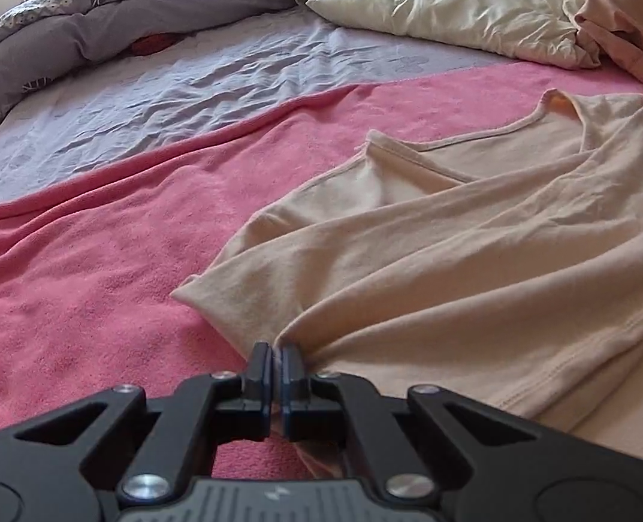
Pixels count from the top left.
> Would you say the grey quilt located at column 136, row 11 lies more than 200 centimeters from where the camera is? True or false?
false
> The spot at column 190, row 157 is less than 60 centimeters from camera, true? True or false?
true
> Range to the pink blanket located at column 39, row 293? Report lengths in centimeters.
22.5 centimeters
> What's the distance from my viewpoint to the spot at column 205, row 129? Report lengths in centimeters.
38.1 centimeters
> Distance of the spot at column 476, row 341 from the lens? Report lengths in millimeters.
149 millimeters
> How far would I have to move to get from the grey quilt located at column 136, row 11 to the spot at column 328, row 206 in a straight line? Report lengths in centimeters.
70.9 centimeters
